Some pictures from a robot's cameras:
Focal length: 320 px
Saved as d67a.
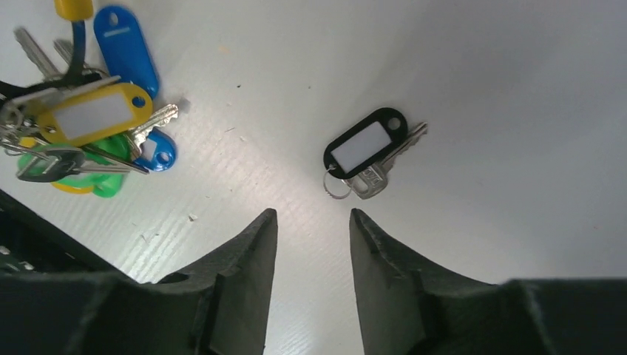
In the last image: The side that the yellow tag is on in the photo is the left.
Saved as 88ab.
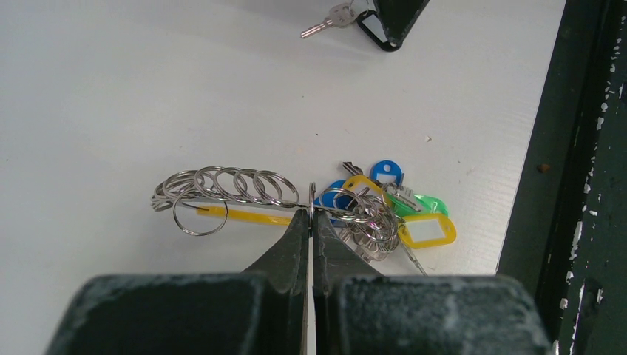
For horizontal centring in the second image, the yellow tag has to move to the left.
